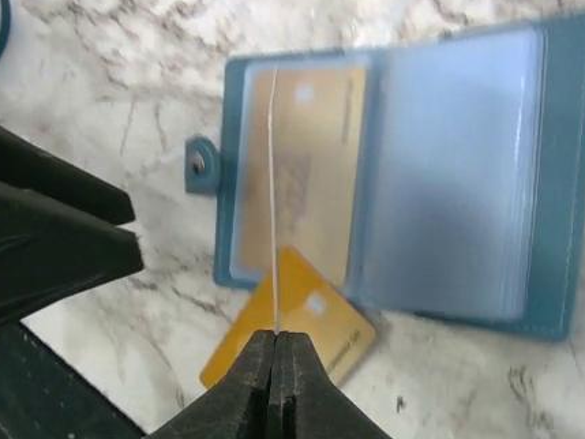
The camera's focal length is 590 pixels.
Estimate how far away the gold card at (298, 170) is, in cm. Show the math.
Physical span ≈ 7.2 cm
Endpoints: (291, 244), (309, 69)
Span in pixels = √((309 - 291)² + (244 - 69)²) = 176 px
Depth = focal length · physical span / span in pixels = 590 · 7.2 / 176 = 24.1 cm
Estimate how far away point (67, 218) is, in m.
0.180
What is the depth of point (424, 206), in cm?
21.2
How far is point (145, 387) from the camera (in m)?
0.305
